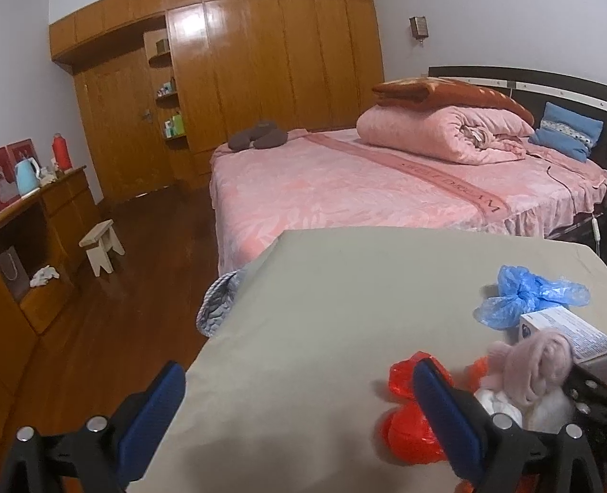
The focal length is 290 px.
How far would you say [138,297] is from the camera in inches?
51.65

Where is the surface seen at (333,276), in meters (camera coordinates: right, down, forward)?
(0.037, 0.036, 0.351)

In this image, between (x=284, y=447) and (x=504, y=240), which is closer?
(x=284, y=447)

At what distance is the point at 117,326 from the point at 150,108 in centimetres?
274.2

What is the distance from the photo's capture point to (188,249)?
5.603 ft

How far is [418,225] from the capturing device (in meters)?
0.61

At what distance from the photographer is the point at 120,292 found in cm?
136.9

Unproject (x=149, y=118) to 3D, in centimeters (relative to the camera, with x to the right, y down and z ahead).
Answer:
(-176.4, -154.5, 284.0)

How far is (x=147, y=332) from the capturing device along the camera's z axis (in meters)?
1.08

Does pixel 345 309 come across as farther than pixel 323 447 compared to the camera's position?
Yes

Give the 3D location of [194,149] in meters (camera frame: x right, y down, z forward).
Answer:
(-1.110, -1.033, 2.770)

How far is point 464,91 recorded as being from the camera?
87.6 centimetres

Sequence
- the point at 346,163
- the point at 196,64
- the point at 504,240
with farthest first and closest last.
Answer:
the point at 196,64 > the point at 346,163 > the point at 504,240

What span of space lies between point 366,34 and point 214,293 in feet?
11.44

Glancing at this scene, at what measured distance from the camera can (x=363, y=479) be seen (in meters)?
0.14

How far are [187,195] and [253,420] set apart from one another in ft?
9.59

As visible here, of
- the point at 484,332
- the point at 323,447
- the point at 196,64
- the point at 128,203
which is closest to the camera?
the point at 323,447

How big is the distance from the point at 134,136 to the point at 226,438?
363.0 centimetres

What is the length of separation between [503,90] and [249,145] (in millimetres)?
1895

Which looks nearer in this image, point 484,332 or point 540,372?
point 540,372

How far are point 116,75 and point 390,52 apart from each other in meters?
3.15

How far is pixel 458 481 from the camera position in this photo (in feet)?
0.41

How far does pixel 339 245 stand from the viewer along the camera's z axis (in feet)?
1.36
